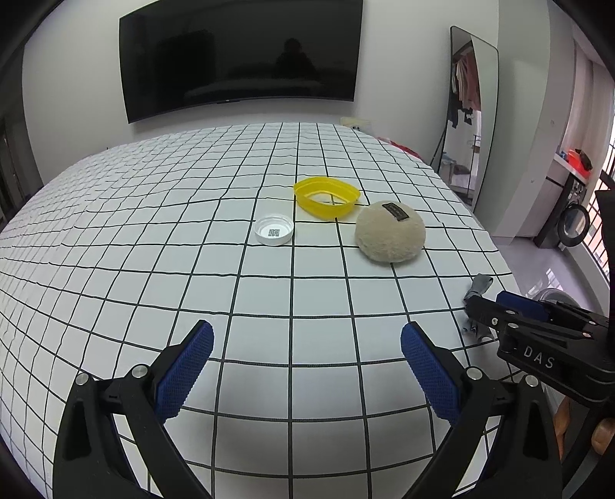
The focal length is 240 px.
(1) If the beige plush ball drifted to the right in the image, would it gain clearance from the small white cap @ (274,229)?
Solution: yes
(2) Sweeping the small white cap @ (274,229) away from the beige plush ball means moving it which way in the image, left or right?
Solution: left
